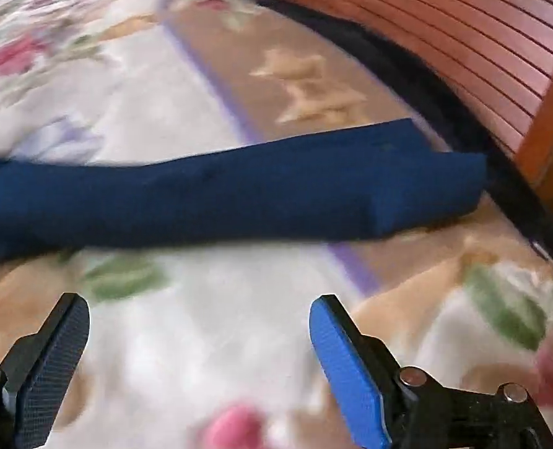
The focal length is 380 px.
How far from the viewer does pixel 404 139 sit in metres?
0.23

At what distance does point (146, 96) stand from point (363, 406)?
10.82 inches

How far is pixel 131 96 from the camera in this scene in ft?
0.92

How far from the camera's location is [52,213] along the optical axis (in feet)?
0.56

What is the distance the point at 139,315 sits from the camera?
16.3cm

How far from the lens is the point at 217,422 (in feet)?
0.44

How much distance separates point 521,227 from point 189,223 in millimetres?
211

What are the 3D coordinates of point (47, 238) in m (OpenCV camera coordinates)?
(-0.119, 0.009, 0.174)

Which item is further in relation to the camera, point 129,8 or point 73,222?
point 129,8

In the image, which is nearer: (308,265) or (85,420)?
(85,420)

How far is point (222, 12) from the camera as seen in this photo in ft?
1.19

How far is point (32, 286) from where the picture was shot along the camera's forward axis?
6.36 inches

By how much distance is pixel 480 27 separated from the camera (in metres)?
0.33

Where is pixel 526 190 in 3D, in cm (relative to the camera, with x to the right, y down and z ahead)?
(19.6, -2.1, 24.9)

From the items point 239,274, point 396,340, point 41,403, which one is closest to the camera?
point 41,403

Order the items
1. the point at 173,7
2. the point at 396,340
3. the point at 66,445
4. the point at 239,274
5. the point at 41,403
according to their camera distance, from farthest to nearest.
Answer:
the point at 173,7
the point at 239,274
the point at 396,340
the point at 66,445
the point at 41,403

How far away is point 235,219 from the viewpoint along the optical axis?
0.20 metres

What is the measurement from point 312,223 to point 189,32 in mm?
259

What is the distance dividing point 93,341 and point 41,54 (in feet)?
1.16

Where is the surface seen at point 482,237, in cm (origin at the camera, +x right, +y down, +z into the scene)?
(12.4, 0.9, 20.4)

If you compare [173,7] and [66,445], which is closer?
[66,445]

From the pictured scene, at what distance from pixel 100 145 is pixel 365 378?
23.1 centimetres

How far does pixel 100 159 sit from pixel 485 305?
0.24 m
